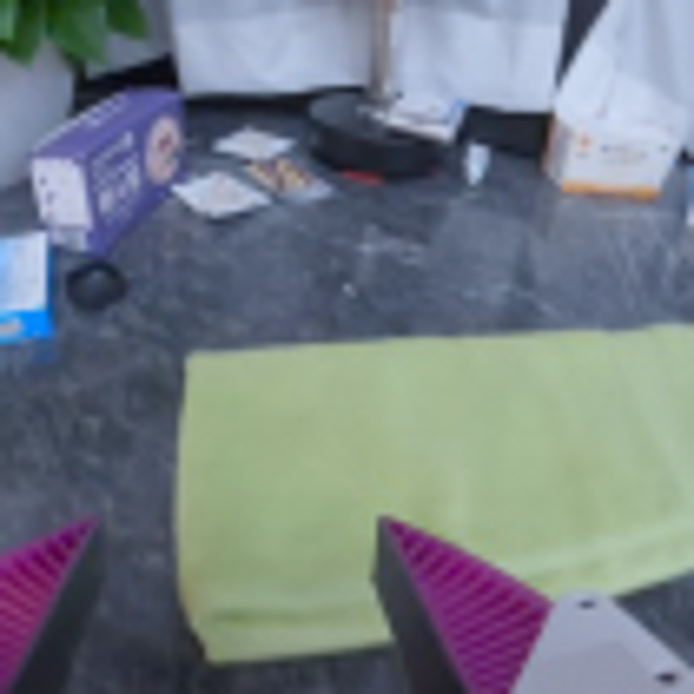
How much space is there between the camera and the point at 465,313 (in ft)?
1.456

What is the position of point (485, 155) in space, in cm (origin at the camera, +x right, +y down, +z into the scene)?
(17.8, -23.1, 67.4)

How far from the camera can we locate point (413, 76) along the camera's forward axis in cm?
64.5

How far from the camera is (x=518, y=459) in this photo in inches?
12.13

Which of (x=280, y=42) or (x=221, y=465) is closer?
(x=221, y=465)

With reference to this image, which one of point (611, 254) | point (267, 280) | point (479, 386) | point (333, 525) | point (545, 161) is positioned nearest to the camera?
point (333, 525)

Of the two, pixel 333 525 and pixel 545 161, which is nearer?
pixel 333 525

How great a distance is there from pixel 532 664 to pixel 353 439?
0.221 m

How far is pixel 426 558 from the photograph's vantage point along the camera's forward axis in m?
0.138

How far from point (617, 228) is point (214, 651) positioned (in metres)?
0.567

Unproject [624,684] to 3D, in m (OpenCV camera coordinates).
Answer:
(0.050, 0.057, 0.076)

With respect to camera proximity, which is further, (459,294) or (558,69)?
(558,69)

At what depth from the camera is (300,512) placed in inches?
10.60

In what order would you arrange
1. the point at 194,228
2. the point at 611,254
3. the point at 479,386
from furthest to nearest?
the point at 611,254, the point at 194,228, the point at 479,386

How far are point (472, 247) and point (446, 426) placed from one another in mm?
245

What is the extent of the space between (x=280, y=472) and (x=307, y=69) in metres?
0.555

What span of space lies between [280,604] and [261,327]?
22.4 centimetres

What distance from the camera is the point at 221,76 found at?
0.641 m

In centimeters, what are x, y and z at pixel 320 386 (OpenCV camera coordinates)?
(-1.5, 2.3, 33.3)

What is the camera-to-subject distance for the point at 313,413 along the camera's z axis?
12.50 inches

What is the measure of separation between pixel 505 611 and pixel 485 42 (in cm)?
64.9

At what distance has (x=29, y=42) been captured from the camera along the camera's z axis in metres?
0.387

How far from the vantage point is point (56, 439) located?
1.033ft
